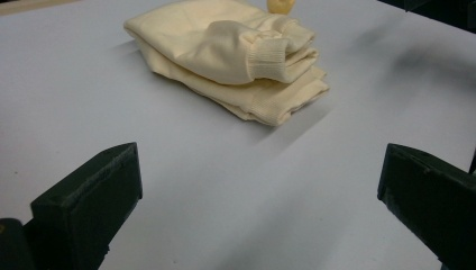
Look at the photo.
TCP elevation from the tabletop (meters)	0.078
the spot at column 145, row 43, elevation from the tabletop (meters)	0.027
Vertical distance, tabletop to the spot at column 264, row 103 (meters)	0.028
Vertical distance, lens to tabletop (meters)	0.167
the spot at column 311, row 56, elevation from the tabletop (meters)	0.047
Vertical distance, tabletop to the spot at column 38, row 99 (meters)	0.000
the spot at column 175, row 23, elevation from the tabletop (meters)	0.036
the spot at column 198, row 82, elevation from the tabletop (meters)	0.023
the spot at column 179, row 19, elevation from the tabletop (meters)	0.037
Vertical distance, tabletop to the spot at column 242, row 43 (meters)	0.070
